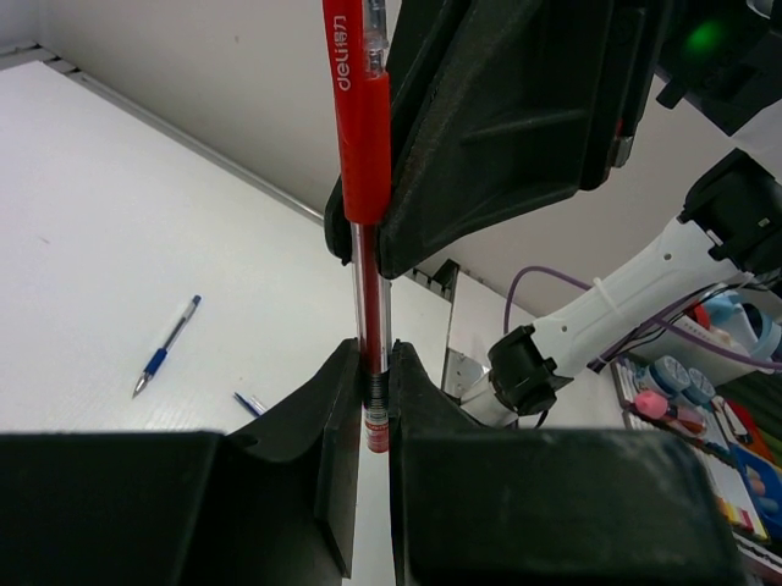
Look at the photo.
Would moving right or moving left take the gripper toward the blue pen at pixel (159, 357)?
left
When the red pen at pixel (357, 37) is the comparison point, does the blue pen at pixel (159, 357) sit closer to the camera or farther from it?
farther
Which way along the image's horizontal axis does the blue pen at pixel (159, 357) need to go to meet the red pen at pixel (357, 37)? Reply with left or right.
right
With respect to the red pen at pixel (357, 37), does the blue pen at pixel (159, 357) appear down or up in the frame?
down
